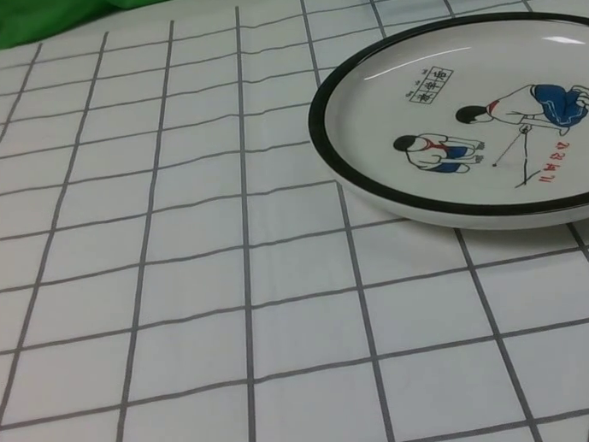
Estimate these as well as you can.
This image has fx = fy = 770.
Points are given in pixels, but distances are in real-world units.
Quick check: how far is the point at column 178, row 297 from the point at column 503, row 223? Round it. About 6 inches
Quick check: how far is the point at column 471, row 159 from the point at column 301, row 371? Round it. About 6 inches
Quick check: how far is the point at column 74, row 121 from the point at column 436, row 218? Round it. About 10 inches
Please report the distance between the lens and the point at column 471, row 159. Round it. About 15 inches
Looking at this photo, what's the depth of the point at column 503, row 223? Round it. About 12 inches
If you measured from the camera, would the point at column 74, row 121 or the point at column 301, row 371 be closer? The point at column 301, row 371
